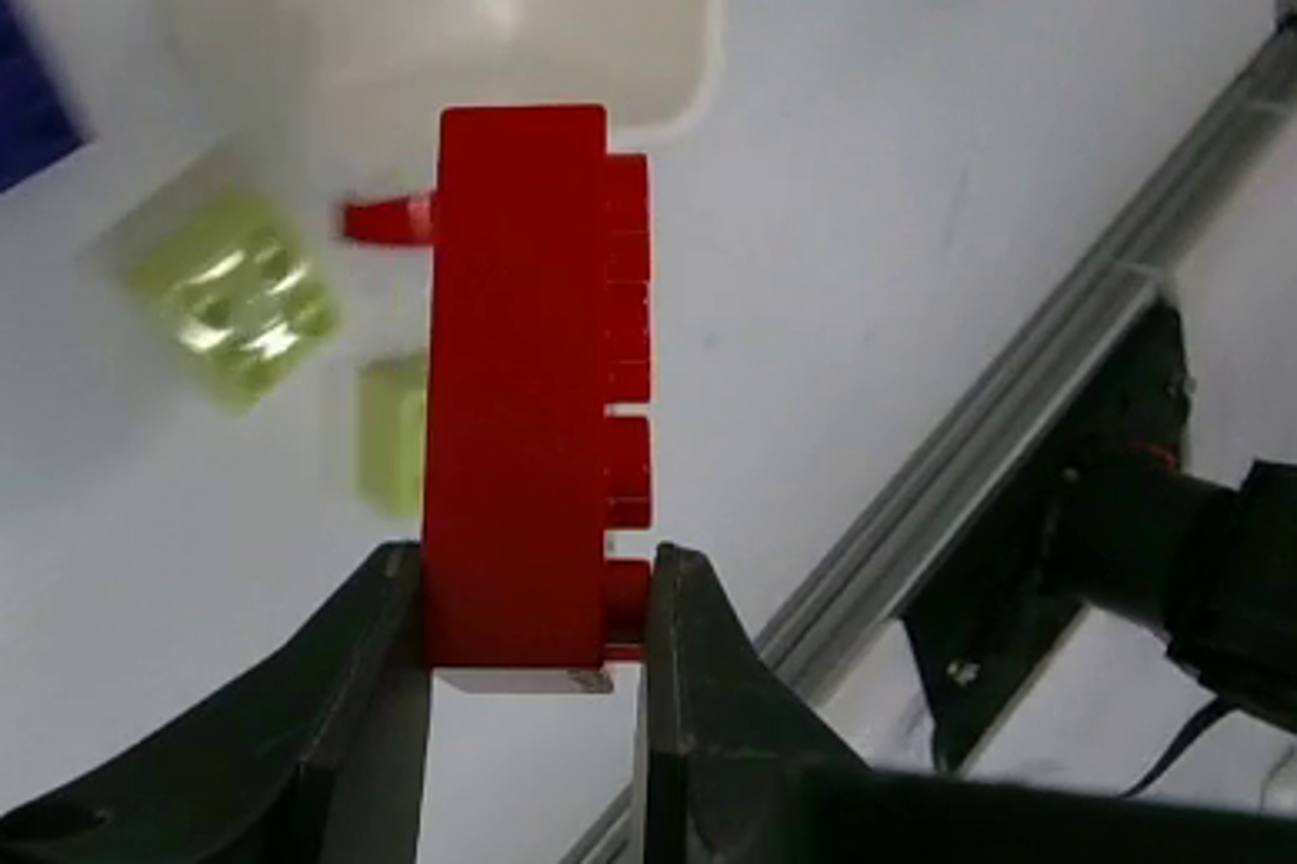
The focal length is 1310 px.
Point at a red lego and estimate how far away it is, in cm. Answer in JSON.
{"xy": [541, 248], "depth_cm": 14.3}
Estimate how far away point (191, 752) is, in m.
0.088
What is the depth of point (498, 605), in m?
0.133
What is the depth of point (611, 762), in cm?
8.6
